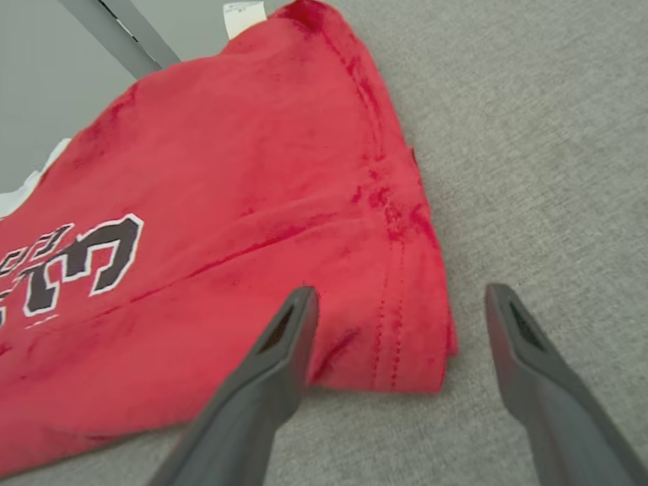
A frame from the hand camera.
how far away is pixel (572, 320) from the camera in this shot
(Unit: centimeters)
10.2

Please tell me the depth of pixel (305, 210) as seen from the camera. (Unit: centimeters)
15.5

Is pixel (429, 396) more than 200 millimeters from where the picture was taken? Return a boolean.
false

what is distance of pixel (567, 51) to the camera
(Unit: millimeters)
155

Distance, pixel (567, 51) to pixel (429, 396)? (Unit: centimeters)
14.3

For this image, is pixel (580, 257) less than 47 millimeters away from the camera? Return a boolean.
false

